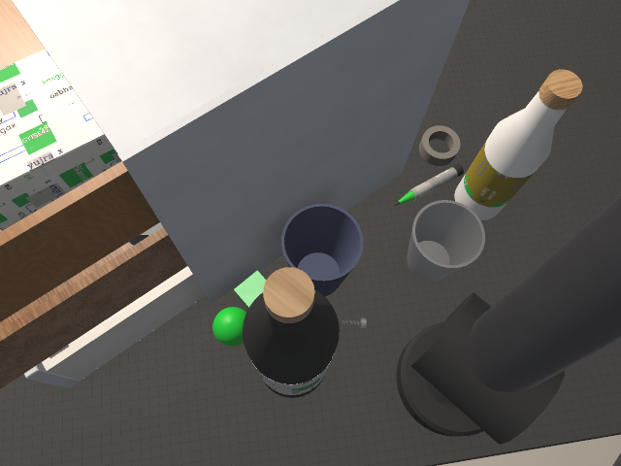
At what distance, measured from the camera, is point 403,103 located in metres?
0.492

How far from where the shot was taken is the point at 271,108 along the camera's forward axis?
353 mm

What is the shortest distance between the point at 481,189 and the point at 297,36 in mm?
337

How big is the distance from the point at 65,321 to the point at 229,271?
0.566 ft

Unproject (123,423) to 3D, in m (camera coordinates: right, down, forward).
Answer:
(-0.198, 0.202, 0.561)

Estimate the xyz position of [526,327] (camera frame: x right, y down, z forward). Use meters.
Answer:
(0.149, 0.065, 0.366)

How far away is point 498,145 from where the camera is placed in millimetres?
530

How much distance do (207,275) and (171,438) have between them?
0.182m

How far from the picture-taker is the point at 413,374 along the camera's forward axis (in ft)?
1.812

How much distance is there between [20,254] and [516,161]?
1.440 ft

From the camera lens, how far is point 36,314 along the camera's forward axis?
1.321 feet

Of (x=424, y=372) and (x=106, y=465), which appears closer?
(x=424, y=372)

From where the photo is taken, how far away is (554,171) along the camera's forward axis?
68.4 cm

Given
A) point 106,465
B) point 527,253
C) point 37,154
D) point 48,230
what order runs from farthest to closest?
point 527,253
point 106,465
point 37,154
point 48,230

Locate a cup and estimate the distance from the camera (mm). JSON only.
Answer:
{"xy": [443, 240], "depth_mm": 628}

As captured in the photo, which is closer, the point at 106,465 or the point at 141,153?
the point at 141,153

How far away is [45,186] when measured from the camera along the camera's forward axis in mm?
366

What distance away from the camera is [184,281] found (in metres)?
0.532
